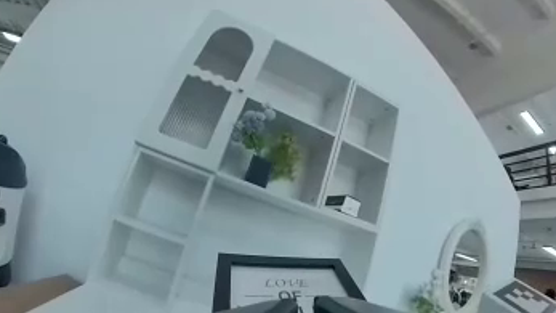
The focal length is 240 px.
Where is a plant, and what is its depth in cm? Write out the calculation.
Location: (284, 154)
Endpoints: (283, 132), (283, 178)
Size in the image = 178 - 132 = 46 px
Real size ≈ 20.7 cm
Depth = focal length × real size / size in the image = 240 × 20.7 / 46 = 108.0 cm
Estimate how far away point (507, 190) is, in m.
1.973
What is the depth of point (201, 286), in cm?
95.1
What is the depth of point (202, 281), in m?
0.968
